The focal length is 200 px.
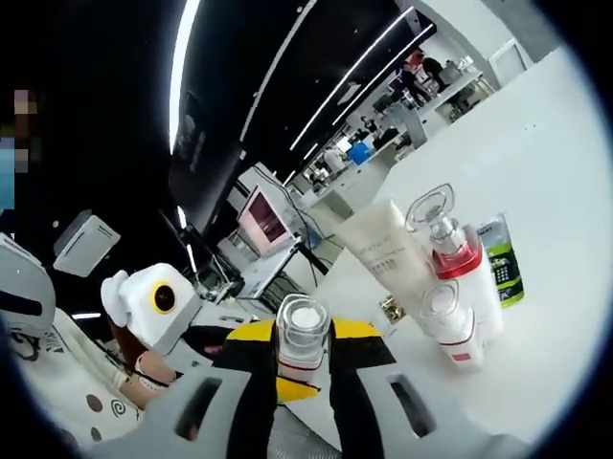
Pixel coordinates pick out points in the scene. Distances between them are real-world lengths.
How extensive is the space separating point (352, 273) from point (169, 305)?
0.431 meters

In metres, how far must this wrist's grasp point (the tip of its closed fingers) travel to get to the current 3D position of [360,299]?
0.282

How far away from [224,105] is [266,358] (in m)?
3.196

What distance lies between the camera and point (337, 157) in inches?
184.56

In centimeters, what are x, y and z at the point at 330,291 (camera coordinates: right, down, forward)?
(7.1, 15.9, 51.0)

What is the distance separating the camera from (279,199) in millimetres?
4282

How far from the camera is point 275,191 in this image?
14.128ft

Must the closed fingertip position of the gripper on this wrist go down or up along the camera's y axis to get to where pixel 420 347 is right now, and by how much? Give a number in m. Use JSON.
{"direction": "down", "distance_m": 0.087}

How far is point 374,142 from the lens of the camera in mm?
2375

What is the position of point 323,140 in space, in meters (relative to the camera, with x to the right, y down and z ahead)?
(0.549, -2.537, 5.290)

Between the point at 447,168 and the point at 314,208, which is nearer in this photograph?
the point at 447,168

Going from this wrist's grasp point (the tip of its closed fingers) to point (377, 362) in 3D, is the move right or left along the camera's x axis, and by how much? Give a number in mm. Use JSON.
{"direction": "right", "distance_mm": 17}

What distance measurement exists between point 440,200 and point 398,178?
79.3 centimetres

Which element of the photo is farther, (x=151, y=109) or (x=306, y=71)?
(x=306, y=71)

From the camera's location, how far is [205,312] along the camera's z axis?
17.4 cm

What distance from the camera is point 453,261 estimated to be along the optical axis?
0.336 feet

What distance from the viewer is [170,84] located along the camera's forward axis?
114.1 centimetres

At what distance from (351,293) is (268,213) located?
1.365 ft

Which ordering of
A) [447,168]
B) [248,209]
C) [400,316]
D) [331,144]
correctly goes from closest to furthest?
[400,316] → [447,168] → [248,209] → [331,144]

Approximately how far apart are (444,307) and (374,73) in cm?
582.5

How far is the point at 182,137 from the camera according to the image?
2.050 feet

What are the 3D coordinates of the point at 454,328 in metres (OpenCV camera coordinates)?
(0.097, 0.063, 0.092)

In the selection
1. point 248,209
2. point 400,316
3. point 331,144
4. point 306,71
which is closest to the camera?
point 400,316

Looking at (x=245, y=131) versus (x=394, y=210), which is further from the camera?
(x=245, y=131)

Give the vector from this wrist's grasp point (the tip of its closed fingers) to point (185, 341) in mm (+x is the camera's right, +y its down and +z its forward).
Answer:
(-119, 47, 13)

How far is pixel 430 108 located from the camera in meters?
1.638

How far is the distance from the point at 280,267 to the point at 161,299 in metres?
0.502
